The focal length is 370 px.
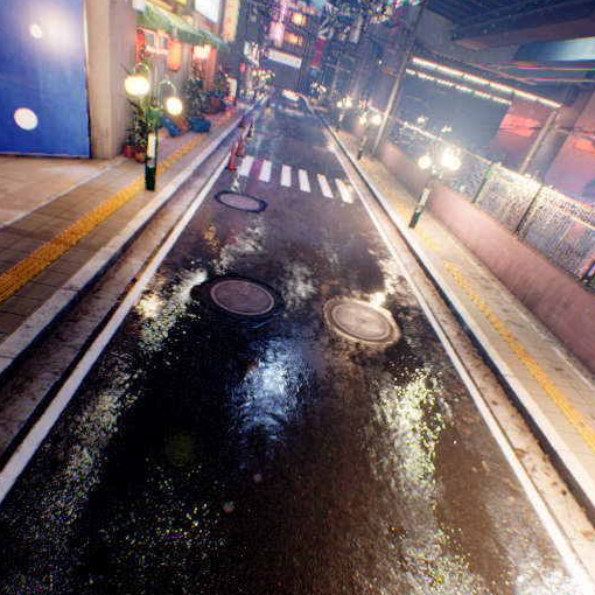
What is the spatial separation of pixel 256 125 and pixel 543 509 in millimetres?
24371

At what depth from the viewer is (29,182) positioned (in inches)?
293

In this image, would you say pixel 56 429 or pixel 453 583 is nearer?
pixel 453 583

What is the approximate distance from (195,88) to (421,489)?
733 inches

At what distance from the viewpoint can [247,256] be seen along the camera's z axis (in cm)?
758

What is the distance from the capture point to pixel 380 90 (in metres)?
33.1

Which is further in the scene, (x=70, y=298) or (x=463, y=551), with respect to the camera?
(x=70, y=298)

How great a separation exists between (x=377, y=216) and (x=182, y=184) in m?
6.31

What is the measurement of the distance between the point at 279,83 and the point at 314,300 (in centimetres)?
7904

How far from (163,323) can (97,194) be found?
170 inches

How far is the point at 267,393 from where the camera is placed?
14.5 feet

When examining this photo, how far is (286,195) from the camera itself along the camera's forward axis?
1211 cm

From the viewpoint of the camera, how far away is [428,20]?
3034 cm

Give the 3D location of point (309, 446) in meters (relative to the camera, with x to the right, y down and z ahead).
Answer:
(0.13, 1.61, 3.91)

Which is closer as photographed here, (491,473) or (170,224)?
(491,473)

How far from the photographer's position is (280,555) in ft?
9.49

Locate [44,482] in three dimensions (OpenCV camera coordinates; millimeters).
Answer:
(-2068, 1520, 2935)

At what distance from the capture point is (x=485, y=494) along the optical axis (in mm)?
3941

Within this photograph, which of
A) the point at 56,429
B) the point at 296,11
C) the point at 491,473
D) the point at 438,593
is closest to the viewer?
the point at 438,593

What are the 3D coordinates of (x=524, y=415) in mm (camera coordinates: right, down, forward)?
(3157, 1663, 5119)

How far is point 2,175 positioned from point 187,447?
7170 mm

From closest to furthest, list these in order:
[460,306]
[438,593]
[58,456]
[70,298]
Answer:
[438,593]
[58,456]
[70,298]
[460,306]

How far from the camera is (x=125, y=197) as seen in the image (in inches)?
314
